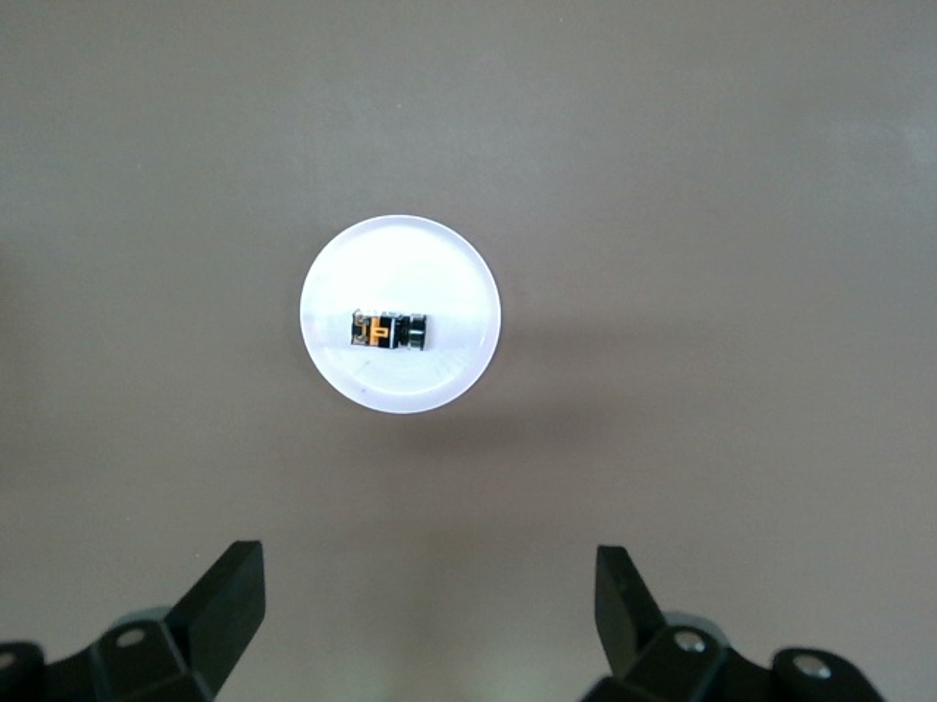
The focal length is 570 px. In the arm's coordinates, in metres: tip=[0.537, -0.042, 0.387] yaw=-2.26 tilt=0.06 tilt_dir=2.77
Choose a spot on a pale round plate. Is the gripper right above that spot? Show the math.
Pale round plate: at (404, 263)
Spot straight below the gripper: (449, 344)
Offset right in the picture ≈ -0.040 m
Offset up in the picture ≈ 0.077 m
Picture right, in the arm's axes = (cos(yaw), sin(yaw)) = (cos(-2.26), sin(-2.26)) = (-0.636, -0.772)
Picture up, in the arm's axes = (-sin(yaw), cos(yaw)) = (0.772, -0.636)
Move = offset right * picture right + offset up * picture up = -0.040 * (-0.636, -0.772) + 0.077 * (0.772, -0.636) = (0.085, -0.018) m
Target = tip + move = (0.537, -0.042) + (0.085, -0.018) = (0.622, -0.060) m
Distance to move = sqrt(0.085^2 + (-0.018)^2) = 0.087 m
Lined up (within 0.02 m)? 0.087 >= 0.02, so no
